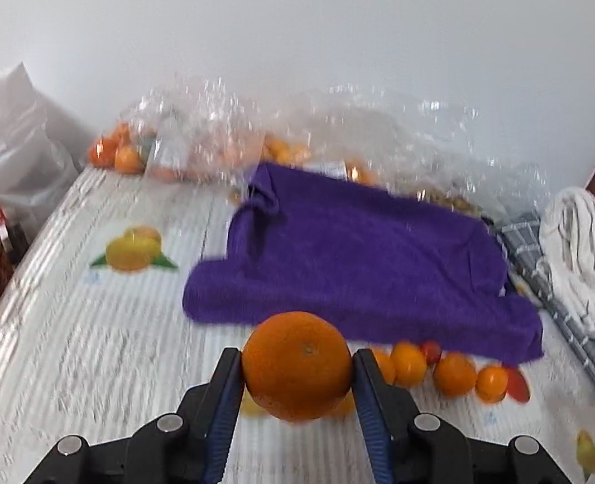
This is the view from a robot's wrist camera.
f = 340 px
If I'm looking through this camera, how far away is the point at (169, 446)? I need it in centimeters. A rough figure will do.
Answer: 6 cm.
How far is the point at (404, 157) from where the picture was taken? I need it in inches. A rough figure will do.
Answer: 19 in.
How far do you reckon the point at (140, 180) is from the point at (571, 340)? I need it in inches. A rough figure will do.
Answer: 24 in.
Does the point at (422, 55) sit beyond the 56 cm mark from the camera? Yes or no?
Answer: No.
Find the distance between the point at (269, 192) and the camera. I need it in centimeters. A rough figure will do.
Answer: 37 cm.
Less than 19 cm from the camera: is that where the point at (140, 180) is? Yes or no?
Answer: No.
